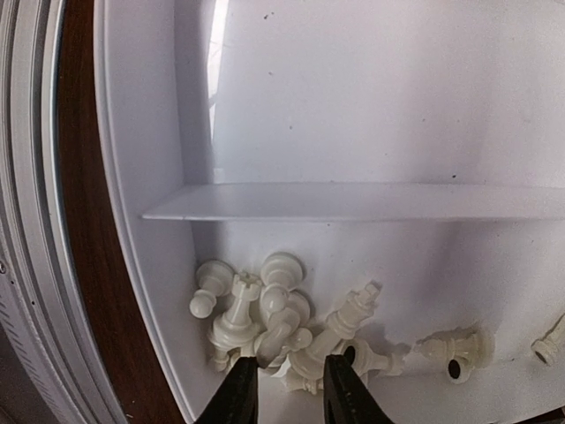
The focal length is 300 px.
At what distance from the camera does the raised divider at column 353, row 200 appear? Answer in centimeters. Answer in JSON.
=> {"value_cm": 8.4}
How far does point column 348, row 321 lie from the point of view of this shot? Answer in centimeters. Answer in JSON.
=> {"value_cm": 10.7}
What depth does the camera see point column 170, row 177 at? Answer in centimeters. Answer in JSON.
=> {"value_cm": 9.4}
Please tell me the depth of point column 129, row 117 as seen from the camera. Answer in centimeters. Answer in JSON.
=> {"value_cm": 7.0}
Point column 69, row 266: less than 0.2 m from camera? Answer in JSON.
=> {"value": true}
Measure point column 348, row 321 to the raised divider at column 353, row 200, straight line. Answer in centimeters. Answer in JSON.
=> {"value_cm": 5.0}
